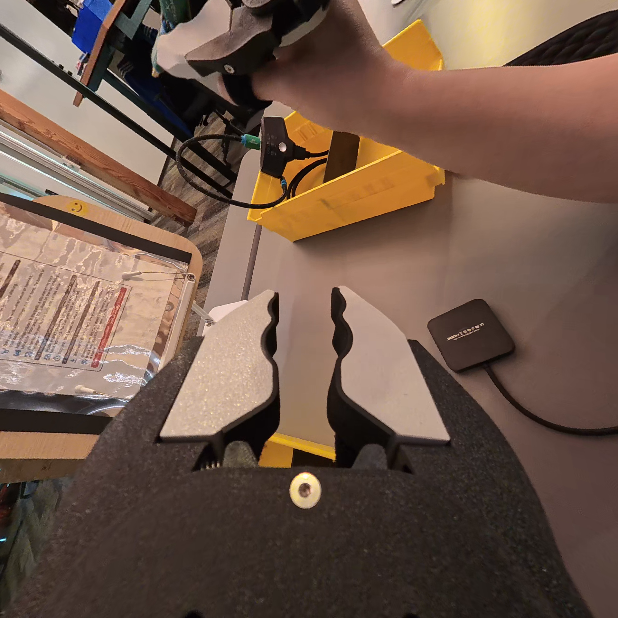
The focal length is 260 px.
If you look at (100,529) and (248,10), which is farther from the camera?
(248,10)

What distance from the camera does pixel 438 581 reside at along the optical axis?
0.129 feet

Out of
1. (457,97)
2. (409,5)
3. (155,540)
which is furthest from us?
(409,5)

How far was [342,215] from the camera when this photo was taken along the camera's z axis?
409 mm

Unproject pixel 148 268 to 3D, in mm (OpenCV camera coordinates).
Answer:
(-253, -64, 407)

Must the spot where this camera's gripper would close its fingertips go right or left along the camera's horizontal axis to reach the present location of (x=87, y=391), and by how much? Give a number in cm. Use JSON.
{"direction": "left", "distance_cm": 28.5}

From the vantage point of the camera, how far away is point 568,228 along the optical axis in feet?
0.815

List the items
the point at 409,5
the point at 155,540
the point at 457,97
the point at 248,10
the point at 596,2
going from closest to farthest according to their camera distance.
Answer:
the point at 155,540 → the point at 248,10 → the point at 457,97 → the point at 596,2 → the point at 409,5

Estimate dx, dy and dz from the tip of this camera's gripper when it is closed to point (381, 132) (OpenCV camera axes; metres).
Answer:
(0.056, -0.125, 0.052)

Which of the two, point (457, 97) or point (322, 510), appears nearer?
point (322, 510)

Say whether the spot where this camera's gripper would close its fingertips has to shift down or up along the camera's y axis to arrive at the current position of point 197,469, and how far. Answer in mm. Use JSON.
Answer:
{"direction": "down", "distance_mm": 44}

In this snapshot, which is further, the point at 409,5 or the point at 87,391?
the point at 409,5

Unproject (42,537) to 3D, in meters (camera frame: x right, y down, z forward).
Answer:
(-3.003, 2.582, 2.927)

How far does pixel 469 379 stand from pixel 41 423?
490mm

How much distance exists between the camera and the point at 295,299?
1.494ft

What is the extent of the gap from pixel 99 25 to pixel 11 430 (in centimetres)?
241.9

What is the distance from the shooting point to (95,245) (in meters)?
0.378

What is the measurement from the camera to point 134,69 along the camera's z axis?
7.374 feet

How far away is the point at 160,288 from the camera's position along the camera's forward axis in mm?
408

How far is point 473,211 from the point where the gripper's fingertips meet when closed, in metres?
0.282

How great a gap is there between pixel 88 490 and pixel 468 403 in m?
0.091

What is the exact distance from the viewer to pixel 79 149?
2.242 metres

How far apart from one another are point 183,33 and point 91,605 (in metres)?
0.263

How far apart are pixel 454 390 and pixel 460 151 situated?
201 mm

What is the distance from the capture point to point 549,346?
23.0 cm

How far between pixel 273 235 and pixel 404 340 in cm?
51.8

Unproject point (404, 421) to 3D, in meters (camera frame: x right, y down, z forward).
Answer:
(0.025, 0.029, 0.066)
